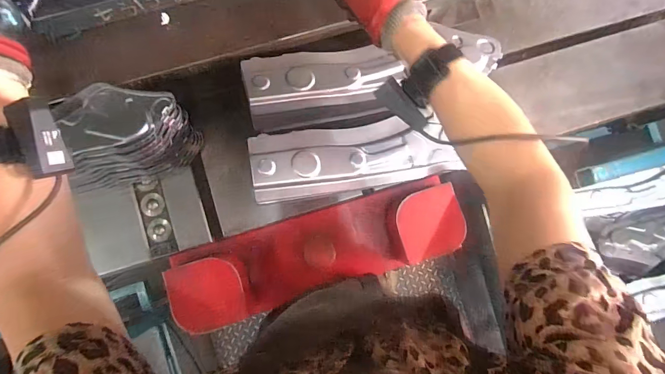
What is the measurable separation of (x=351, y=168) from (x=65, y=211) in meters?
0.362

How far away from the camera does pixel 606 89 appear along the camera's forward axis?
71.9cm

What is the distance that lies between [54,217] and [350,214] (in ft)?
1.550

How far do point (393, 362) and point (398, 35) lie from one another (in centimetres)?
30.9

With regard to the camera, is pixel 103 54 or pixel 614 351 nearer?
pixel 614 351

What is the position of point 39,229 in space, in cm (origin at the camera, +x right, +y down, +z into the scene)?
(-26.8, 3.9, 32.5)

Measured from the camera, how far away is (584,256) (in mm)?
271

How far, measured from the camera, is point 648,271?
99.7cm

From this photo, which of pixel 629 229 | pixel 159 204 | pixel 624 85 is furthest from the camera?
pixel 629 229

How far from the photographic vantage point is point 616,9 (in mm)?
737

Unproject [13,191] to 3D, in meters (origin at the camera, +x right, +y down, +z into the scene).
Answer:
(-0.292, 0.004, 0.325)

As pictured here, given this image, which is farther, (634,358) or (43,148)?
(43,148)

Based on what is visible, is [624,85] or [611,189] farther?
[611,189]

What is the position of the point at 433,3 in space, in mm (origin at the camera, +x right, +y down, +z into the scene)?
(178, -324, 627)

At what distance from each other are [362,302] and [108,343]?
0.234m

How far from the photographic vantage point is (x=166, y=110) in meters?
0.494

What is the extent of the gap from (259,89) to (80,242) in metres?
0.296

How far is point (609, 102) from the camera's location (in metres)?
0.724

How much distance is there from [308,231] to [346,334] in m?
0.356

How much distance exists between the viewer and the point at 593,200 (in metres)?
1.011

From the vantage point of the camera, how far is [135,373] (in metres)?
0.277

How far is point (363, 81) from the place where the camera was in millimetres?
549

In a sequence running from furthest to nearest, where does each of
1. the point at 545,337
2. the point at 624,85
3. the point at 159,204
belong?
1. the point at 624,85
2. the point at 159,204
3. the point at 545,337
